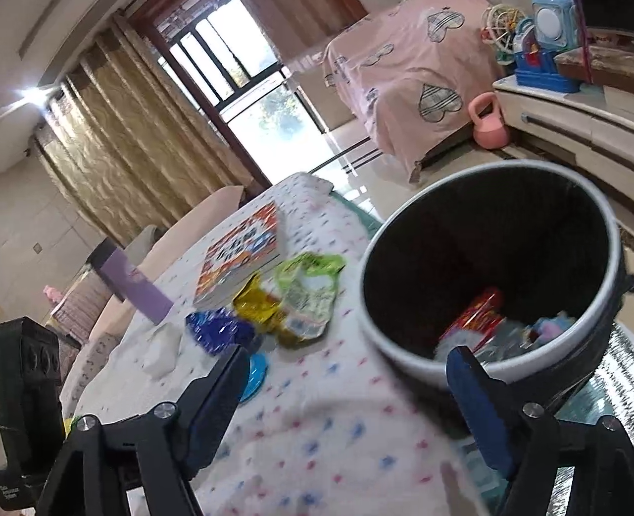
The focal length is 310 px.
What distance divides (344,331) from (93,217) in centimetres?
308.8

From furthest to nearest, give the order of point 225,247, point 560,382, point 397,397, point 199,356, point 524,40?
point 524,40
point 225,247
point 199,356
point 397,397
point 560,382

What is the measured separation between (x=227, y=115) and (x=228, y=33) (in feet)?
3.565

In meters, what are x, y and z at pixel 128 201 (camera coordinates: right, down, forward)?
(-1.680, -0.504, 2.305)

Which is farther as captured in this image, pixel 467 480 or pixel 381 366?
pixel 381 366

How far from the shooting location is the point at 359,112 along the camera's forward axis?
169.7 cm

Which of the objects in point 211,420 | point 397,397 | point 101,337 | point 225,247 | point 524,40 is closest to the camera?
point 211,420

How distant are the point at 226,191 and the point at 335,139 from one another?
1481 millimetres

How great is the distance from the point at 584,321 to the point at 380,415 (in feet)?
0.435

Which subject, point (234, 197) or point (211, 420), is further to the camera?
point (234, 197)

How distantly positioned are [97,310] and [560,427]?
2635 mm

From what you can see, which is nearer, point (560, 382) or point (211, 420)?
point (211, 420)

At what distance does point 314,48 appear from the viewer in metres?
2.849

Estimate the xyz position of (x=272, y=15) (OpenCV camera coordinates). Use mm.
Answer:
(-569, -2711, 2594)

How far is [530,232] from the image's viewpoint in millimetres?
235

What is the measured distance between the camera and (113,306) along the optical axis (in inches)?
71.85

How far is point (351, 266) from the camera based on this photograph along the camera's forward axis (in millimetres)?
311

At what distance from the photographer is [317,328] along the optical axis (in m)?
0.254

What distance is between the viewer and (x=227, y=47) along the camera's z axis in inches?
116.02

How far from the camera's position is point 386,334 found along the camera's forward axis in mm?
206

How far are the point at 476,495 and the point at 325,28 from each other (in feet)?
12.260

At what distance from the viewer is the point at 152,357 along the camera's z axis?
37.9 cm

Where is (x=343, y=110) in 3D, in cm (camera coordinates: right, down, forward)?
(27.9, -173.5, 329.5)
